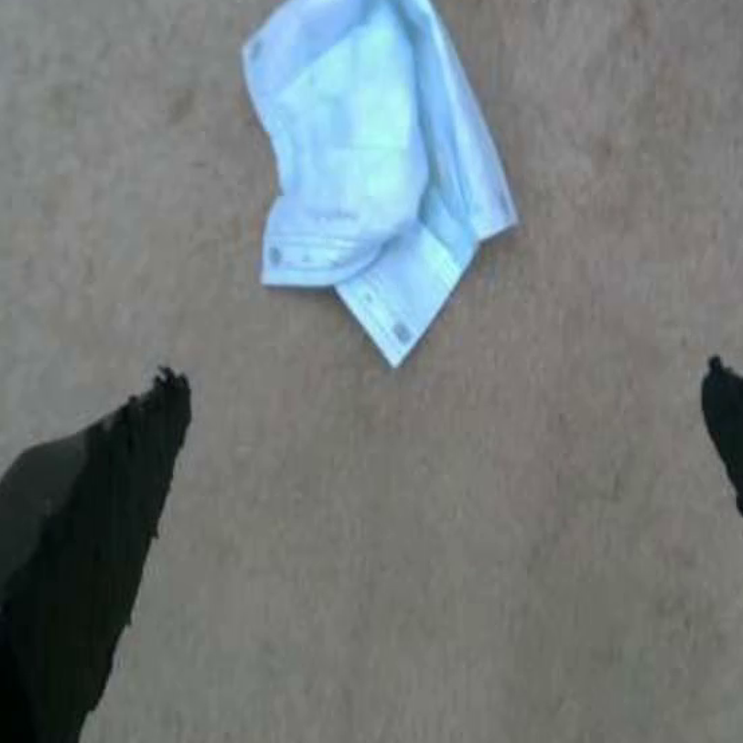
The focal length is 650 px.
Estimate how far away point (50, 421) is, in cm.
28.3
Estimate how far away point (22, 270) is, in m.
0.29
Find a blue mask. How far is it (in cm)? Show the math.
Position in the image: (372, 161)
Opposite edges: (271, 207), (485, 120)
Size in the image = √((485 − 271)² + (207 − 120)²) = 231 px
Real size ≈ 9.7 cm
Depth = focal length × real size / size in the image = 650 × 9.7 / 231 = 27.3 cm
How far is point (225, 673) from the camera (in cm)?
27.2
